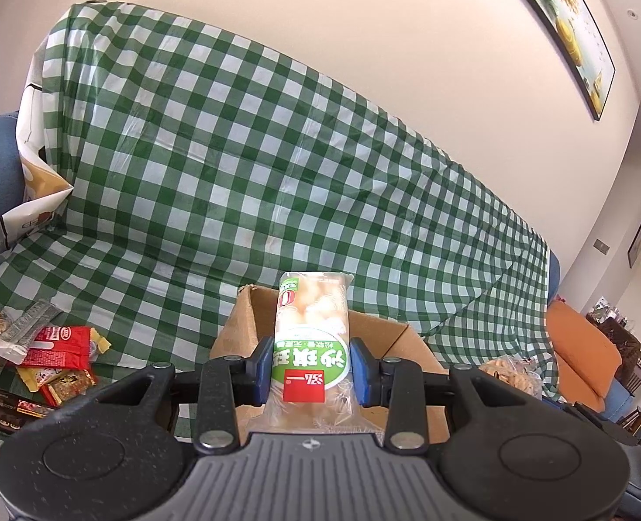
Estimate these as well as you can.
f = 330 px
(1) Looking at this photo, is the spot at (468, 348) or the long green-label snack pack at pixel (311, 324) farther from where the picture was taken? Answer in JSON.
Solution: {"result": "spot at (468, 348)"}
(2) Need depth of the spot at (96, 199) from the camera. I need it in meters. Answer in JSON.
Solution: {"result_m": 0.416}
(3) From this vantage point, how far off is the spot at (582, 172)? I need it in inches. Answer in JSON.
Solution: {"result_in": 48.5}
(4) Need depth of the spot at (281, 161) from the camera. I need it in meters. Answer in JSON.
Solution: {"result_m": 0.572}
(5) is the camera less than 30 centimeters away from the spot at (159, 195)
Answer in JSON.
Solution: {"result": false}
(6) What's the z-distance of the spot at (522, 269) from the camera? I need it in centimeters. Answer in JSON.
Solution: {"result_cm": 104.8}
